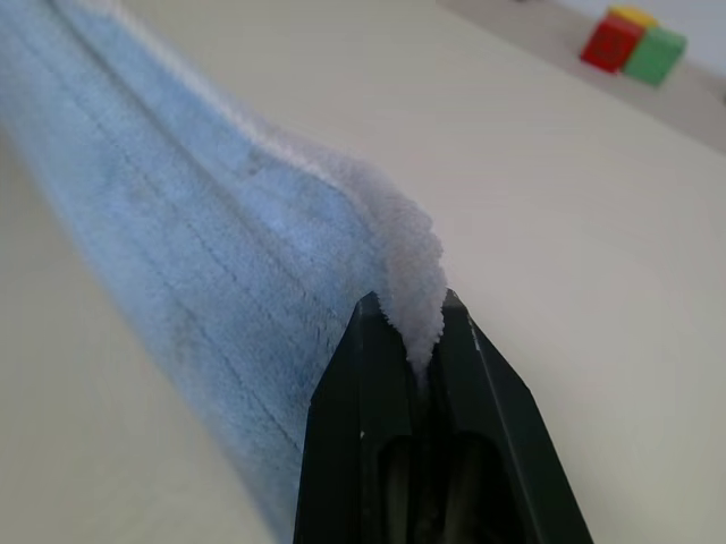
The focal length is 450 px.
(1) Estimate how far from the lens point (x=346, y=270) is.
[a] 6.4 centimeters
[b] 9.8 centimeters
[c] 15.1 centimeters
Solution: [b]
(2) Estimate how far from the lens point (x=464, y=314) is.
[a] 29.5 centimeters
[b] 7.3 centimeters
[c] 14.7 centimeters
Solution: [b]
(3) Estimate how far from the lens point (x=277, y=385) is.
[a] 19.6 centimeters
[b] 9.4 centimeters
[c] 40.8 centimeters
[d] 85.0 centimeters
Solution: [b]
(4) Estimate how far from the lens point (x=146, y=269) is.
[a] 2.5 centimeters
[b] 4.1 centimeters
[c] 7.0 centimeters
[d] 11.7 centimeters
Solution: [d]
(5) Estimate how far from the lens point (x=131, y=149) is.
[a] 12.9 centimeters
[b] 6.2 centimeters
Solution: [a]
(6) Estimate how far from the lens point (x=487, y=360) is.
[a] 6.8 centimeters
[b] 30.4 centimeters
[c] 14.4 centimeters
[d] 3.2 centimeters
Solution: [a]
